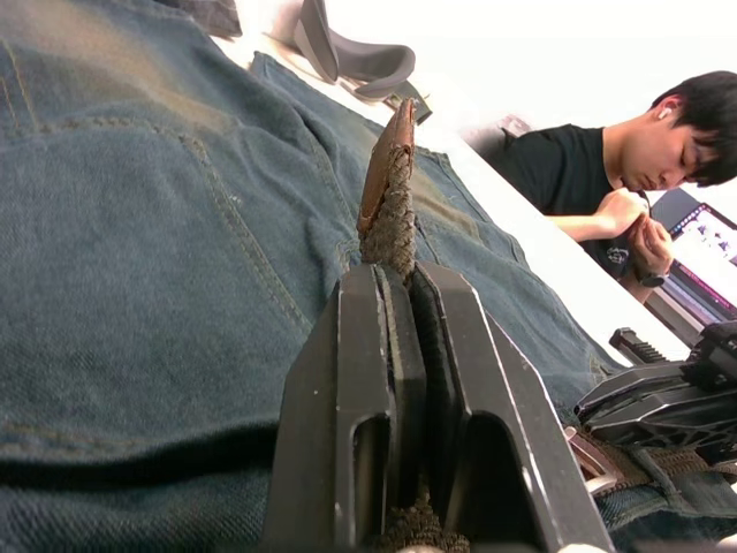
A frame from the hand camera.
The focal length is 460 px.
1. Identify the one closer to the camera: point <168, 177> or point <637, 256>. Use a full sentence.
Looking at point <168, 177> and point <637, 256>, the camera sits closer to point <168, 177>.
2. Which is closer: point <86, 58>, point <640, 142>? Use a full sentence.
Comparing how far point <86, 58> and point <640, 142> are from the camera, the nearer is point <86, 58>.
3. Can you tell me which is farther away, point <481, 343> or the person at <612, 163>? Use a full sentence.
Of point <481, 343> and the person at <612, 163>, the one farther from the camera is the person at <612, 163>.
